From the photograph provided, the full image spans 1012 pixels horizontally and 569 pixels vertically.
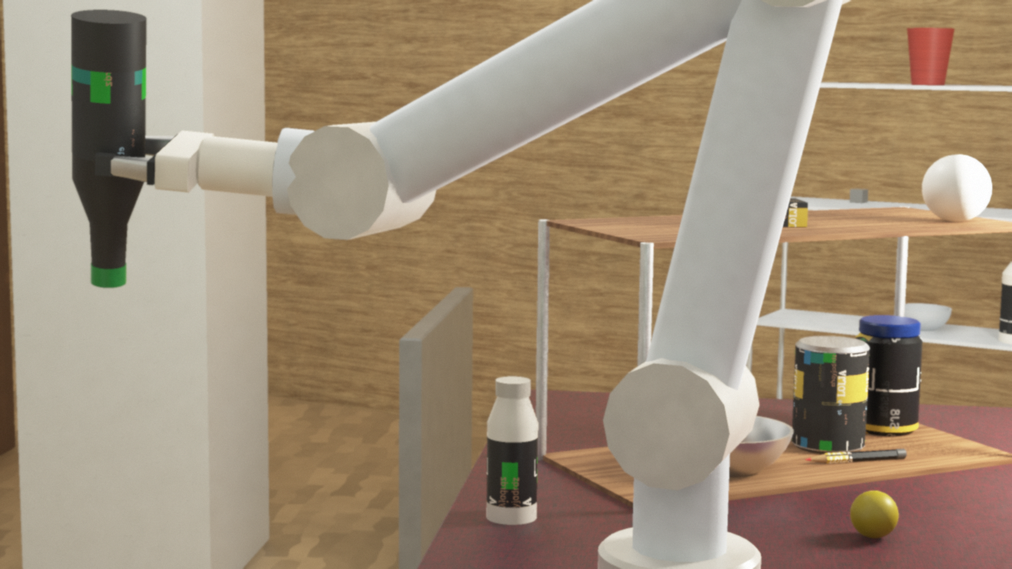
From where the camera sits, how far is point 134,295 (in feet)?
9.657

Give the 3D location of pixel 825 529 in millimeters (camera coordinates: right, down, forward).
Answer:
(274, 211, 1337)

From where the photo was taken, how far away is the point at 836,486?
4.835ft

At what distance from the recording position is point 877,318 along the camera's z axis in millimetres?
1672

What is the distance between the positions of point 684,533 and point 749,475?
37.0cm

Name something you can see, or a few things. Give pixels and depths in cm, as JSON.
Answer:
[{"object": "can", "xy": [830, 394], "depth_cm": 155.9}, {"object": "jar", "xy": [892, 374], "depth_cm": 163.5}]

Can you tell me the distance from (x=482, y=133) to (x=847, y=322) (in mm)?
1593

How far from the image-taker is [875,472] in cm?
150.4

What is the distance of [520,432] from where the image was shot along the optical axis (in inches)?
52.37

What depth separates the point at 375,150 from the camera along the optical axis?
1240 millimetres

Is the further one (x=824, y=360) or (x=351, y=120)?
(x=351, y=120)

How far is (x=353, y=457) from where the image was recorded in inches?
162.56

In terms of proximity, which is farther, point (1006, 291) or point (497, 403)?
point (1006, 291)

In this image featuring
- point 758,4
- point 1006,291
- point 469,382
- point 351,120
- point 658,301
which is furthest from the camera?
point 351,120

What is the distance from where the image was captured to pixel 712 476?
113.5cm

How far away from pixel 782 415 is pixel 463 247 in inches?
107.37

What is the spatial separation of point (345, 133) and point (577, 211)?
301.9cm

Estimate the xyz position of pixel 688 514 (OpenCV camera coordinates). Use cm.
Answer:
(13.3, 16.8, 113.3)
